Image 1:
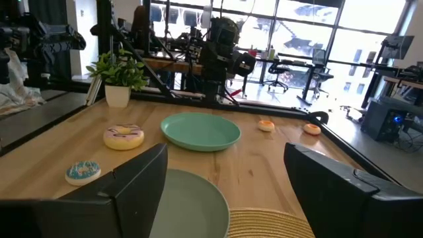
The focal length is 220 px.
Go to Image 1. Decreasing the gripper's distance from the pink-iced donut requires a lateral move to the left.
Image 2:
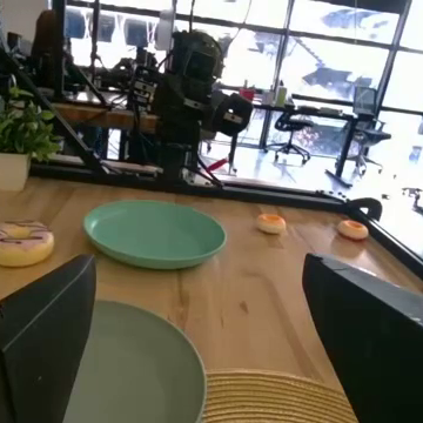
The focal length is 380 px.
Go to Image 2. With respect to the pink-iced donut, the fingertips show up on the right side of the frame.
